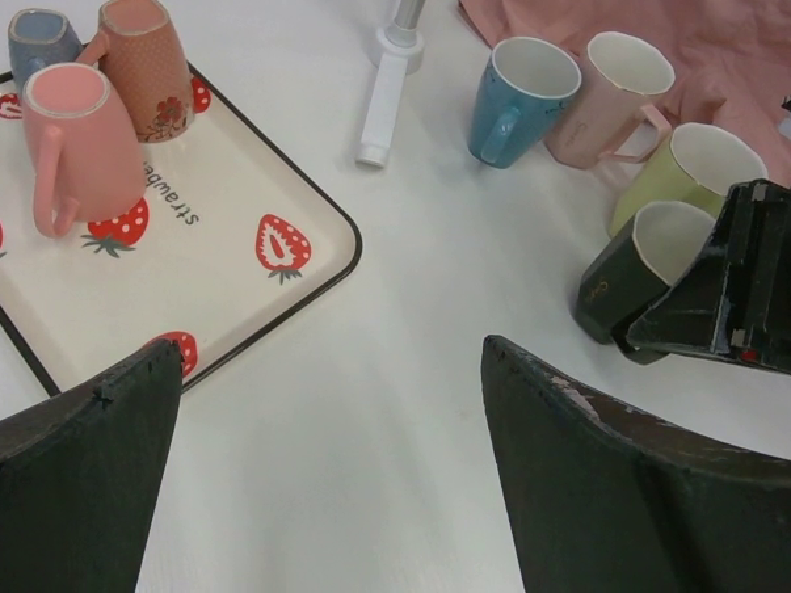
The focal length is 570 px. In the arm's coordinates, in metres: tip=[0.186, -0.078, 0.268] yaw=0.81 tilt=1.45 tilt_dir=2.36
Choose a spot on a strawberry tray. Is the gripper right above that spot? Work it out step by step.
Strawberry tray: pixel (205, 264)
Spot straight below the gripper: (281, 520)
Offset right in the picture ~ -0.069 m
Offset up in the picture ~ 0.191 m
Picture right, in the arm's axes = (cos(yaw), sin(yaw)) = (cos(0.81), sin(0.81)) = (0.689, 0.724)
Picture up, in the arm's axes = (-sin(yaw), cos(yaw)) = (-0.724, 0.689)
Move = offset right * picture right + offset up * picture up = -0.069 * (0.689, 0.724) + 0.191 * (-0.724, 0.689) = (-0.186, 0.082) m
New position = tip + move = (0.186, -0.078) + (-0.186, 0.082) = (0.000, 0.004) m
Length of the move = sqrt((-0.186)**2 + 0.082**2) = 0.203 m
Lined up (within 0.02 m)? 0.203 >= 0.02, so no
